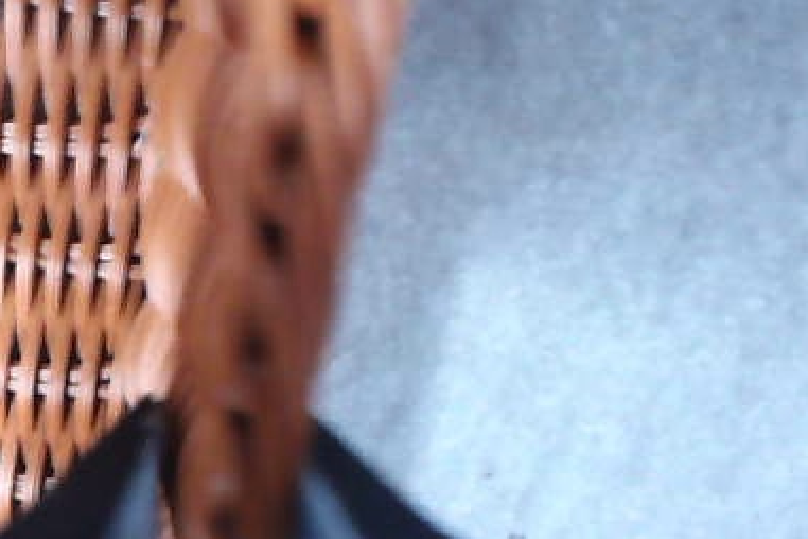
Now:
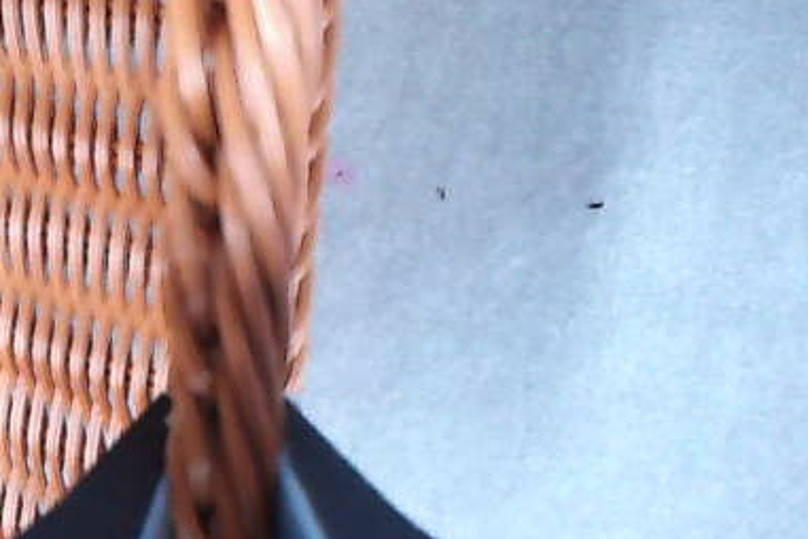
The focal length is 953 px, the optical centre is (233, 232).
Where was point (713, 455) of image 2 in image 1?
out of view
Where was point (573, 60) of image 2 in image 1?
out of view
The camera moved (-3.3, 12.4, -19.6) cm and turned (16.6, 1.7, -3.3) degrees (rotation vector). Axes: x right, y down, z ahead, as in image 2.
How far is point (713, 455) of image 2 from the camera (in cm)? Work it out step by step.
In image 1: out of view, so can't triangulate
Depth by eye ~ 34.5 cm
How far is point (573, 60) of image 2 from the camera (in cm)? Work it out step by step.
In image 1: out of view, so can't triangulate
Depth by eye ~ 34.7 cm
